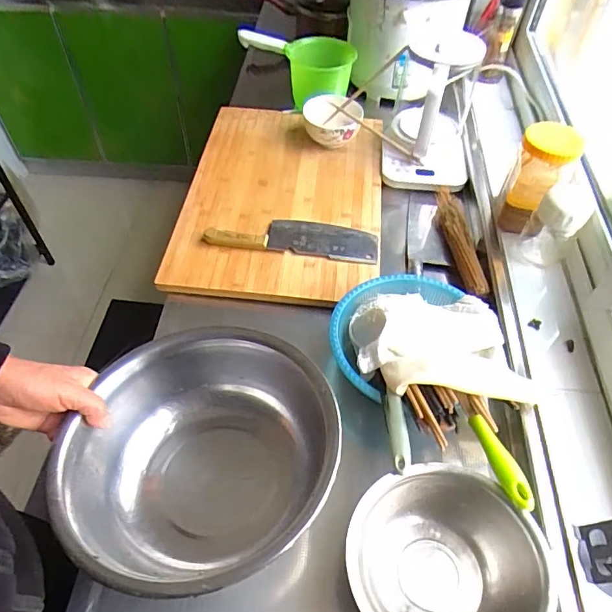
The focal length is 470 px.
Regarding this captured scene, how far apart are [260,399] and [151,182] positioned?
216.4cm

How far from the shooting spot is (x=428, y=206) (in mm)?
1033

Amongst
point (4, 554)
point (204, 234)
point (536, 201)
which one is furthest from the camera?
point (204, 234)

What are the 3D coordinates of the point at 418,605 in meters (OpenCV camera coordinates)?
(0.128, 0.341, 0.496)

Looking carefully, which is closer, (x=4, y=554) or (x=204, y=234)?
(x=4, y=554)

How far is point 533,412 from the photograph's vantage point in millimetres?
578

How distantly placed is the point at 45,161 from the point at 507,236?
2.354 metres

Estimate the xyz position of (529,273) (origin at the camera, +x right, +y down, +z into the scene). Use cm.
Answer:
(37.4, -4.9, 80.8)

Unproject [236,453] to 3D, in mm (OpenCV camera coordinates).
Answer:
(-77, 164, 500)

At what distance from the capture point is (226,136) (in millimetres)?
1168

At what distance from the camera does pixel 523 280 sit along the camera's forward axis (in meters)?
0.817

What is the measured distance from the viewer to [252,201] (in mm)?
954

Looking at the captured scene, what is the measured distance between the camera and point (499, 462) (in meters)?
0.511

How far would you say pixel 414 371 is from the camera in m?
0.569

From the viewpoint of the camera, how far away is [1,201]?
1776mm

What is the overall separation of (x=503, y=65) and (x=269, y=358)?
0.940 metres

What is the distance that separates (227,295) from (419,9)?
28.20 inches

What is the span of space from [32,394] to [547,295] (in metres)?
0.782

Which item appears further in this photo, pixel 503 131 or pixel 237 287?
pixel 503 131

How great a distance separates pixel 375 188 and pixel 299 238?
0.219 metres

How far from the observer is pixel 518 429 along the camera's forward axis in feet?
2.286

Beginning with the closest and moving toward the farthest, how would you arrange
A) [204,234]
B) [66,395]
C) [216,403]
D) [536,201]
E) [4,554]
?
[4,554] < [66,395] < [216,403] < [536,201] < [204,234]

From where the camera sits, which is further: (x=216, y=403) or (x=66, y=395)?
(x=216, y=403)
